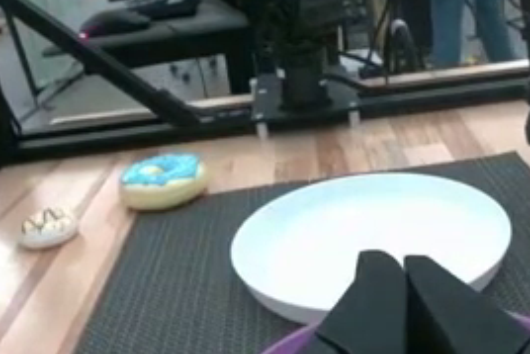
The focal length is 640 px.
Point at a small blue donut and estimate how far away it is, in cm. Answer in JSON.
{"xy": [169, 167], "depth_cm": 59.8}
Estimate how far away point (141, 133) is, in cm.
75.1
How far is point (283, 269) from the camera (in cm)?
45.3
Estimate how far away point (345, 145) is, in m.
0.688
